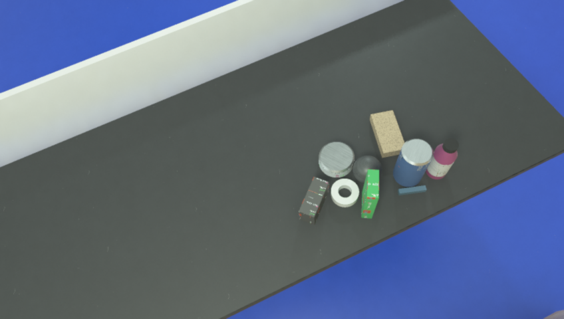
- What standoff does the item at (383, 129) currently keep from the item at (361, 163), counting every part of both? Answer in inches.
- 1.2 inches.
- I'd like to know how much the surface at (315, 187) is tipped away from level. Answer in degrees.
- 0°.
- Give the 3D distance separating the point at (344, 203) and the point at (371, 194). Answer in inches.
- 4.8 inches.
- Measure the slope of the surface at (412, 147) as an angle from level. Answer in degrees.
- 0°.
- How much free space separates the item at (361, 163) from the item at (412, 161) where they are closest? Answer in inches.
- 1.2 inches.
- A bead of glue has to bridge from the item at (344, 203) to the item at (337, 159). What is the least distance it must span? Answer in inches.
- 0.4 inches.
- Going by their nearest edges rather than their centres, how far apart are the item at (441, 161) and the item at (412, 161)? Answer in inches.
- 0.5 inches.
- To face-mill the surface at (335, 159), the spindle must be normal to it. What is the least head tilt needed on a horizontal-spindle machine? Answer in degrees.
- 90°.
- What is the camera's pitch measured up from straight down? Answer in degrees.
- 27°.
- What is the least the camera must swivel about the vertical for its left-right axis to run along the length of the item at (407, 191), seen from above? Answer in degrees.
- 6°.
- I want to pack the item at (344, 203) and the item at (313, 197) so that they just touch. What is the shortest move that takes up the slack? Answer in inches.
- 0.2 inches.
